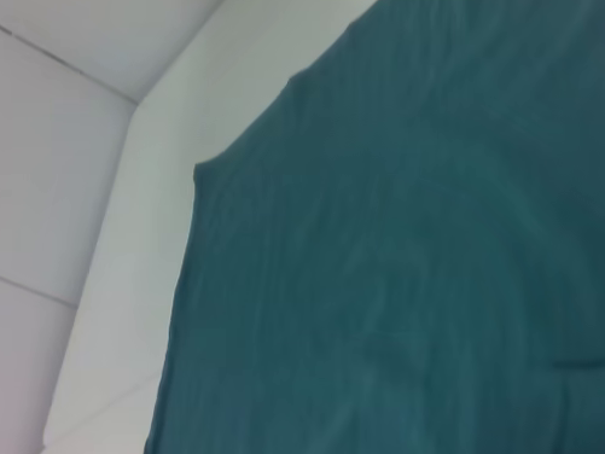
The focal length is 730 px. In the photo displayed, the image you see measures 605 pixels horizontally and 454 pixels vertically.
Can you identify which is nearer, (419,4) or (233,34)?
(419,4)

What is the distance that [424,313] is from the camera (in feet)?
1.350

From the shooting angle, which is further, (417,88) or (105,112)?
(105,112)

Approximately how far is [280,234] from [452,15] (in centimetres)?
21.9

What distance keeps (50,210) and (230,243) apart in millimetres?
514

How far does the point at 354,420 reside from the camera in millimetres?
424

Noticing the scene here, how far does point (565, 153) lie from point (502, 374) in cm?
11.7

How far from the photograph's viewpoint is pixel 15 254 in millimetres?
1038

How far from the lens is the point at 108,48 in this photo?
3.879ft

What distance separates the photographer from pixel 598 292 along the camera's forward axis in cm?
31.9

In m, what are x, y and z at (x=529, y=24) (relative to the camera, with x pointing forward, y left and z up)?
(0.443, -0.138, 0.123)

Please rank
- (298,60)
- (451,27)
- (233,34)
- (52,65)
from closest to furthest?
(451,27) → (298,60) → (233,34) → (52,65)

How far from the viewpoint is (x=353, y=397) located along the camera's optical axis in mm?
434

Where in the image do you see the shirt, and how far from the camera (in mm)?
[441, 272], 414 mm

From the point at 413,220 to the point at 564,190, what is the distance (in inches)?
4.53

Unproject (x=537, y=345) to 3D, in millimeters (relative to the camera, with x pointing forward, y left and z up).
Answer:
(334, -108, -55)

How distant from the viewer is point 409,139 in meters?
0.501

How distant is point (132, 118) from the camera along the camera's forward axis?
125.8cm
